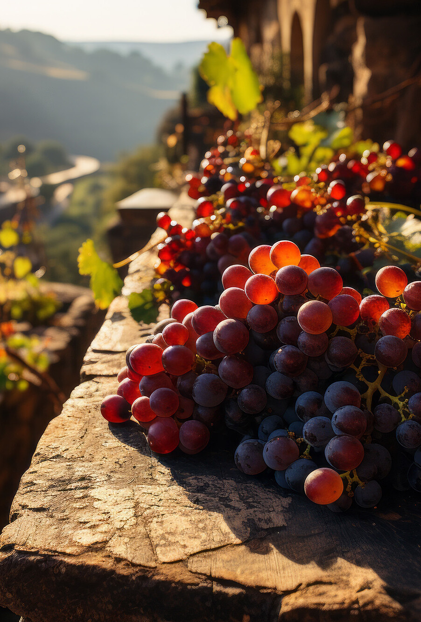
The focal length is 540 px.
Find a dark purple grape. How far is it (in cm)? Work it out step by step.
Location: (250, 457)
Edges: (249, 440), (252, 474)
Apparent span = √((252 - 249)² + (474 - 440)²) = 34 px
Physical span ≈ 2.0 cm
Distance = focal length × physical span / apparent span = 540 × 2.0 / 34 = 31.8 cm
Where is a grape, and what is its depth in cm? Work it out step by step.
Location: (323, 485)
Edges: (304, 486), (342, 485)
Apparent span = √((342 - 304)² + (486 - 485)²) = 38 px
Physical span ≈ 2.0 cm
Distance = focal length × physical span / apparent span = 540 × 2.0 / 38 = 28.4 cm
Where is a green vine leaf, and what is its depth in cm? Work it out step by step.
Location: (230, 79)
Edges: (214, 41), (243, 114)
Apparent span = √((243 - 214)² + (114 - 41)²) = 79 px
Physical span ≈ 8.0 cm
Distance = focal length × physical span / apparent span = 540 × 8.0 / 79 = 54.7 cm
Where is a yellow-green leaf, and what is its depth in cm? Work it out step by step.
Location: (99, 275)
Edges: (83, 242), (111, 302)
Apparent span = √((111 - 83)² + (302 - 242)²) = 66 px
Physical span ≈ 5.7 cm
Distance = focal length × physical span / apparent span = 540 × 5.7 / 66 = 46.6 cm
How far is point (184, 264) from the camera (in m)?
0.43
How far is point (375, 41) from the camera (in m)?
0.73
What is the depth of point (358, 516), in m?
0.29
